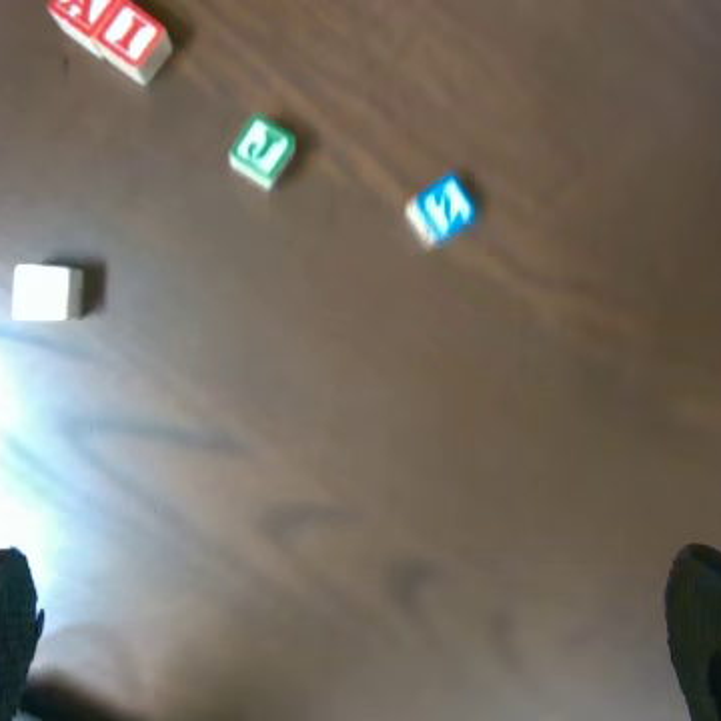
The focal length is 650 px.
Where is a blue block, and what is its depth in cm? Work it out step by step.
Pixel: (441, 209)
Edges: (415, 230), (467, 194)
Span in pixels = √((467 − 415)² + (230 − 194)²) = 63 px
Actual span ≈ 4.0 cm
Distance = focal length × actual span / span in pixels = 650 × 4.0 / 63 = 41.3 cm
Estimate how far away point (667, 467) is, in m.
0.456
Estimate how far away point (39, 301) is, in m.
0.374
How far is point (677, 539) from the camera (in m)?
0.461
